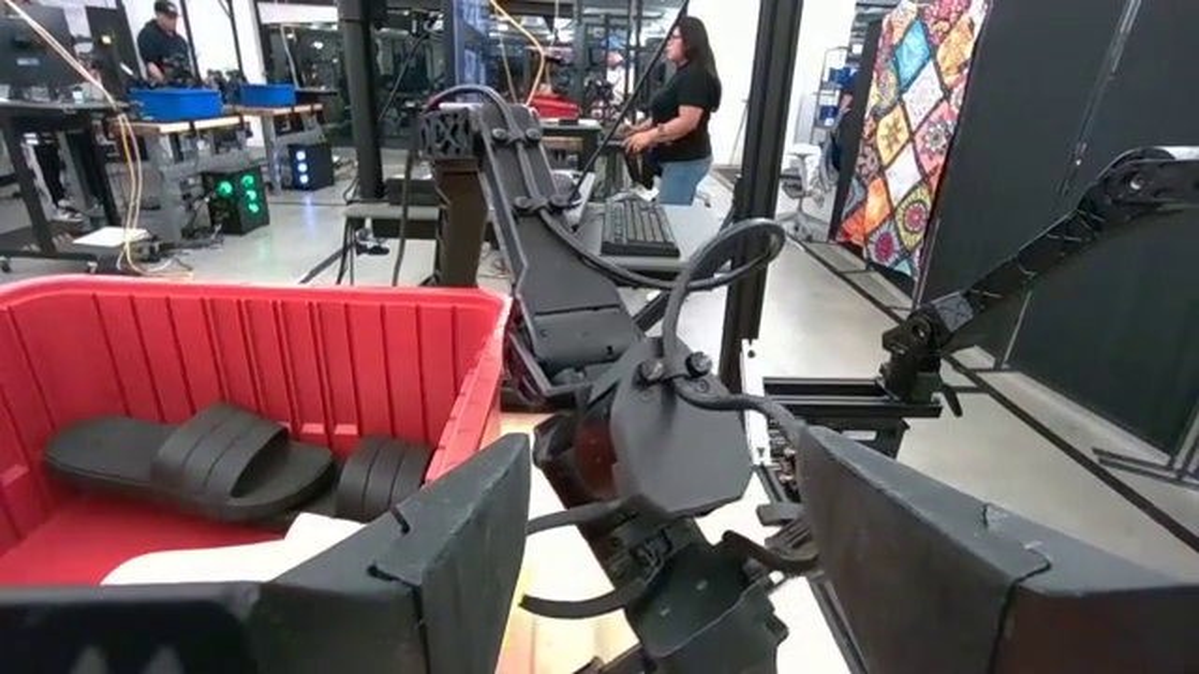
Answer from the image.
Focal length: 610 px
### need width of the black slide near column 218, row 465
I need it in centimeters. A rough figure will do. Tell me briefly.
8 centimetres or so.

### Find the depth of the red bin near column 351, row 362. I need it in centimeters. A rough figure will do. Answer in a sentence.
I'd say 57 centimetres.

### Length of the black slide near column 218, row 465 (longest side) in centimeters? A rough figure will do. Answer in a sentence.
It's 24 centimetres long.

